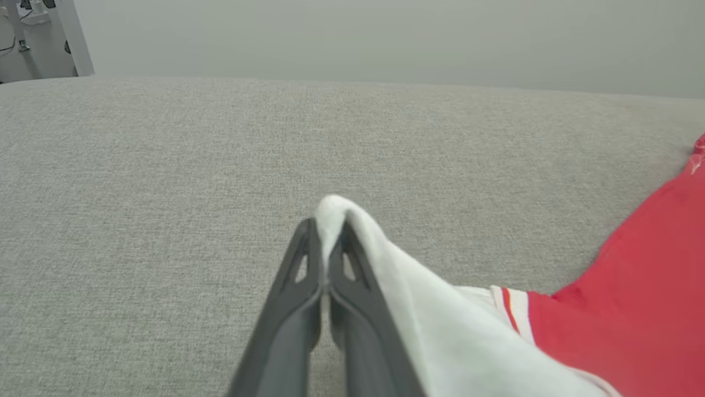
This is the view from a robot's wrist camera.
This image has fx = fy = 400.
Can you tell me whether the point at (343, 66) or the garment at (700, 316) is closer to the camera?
the garment at (700, 316)

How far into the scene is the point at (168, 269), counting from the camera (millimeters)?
around 197 mm

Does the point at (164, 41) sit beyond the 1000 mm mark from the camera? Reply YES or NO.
NO

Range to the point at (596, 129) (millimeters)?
around 364 mm

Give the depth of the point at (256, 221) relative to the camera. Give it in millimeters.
around 227 mm

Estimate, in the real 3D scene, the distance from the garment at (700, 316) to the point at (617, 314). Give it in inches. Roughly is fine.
around 2 in

